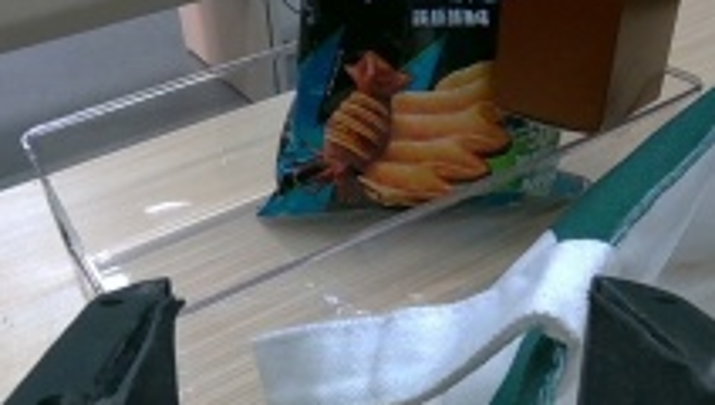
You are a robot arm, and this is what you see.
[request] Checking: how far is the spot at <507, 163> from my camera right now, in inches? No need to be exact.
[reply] The camera is 14 in from the spot at <507, 163>.
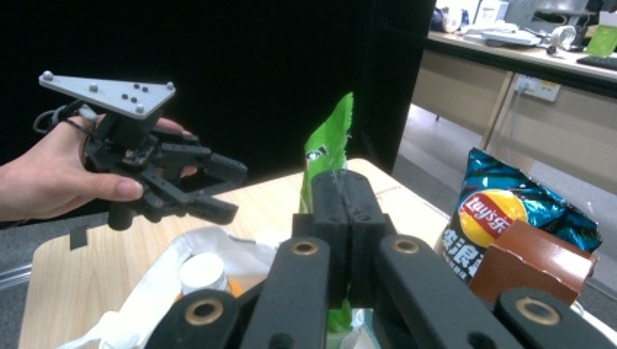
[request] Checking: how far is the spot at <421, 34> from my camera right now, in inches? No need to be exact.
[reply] The camera is 49 in from the spot at <421, 34>.
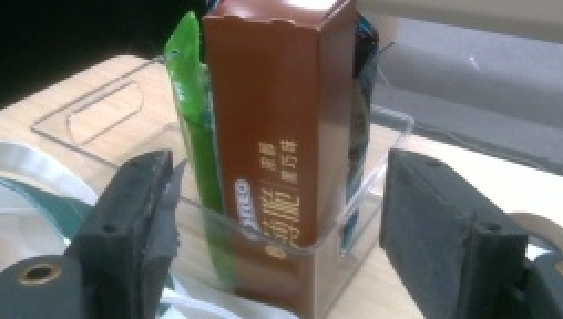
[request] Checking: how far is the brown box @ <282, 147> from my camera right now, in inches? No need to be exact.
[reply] The camera is 9 in from the brown box @ <282, 147>.
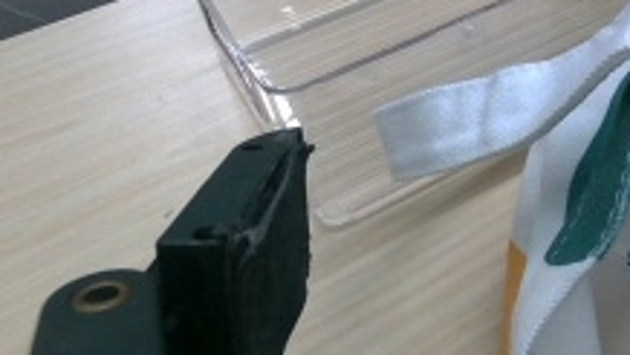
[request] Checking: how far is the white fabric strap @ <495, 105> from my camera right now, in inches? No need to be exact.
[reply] The camera is 6 in from the white fabric strap @ <495, 105>.
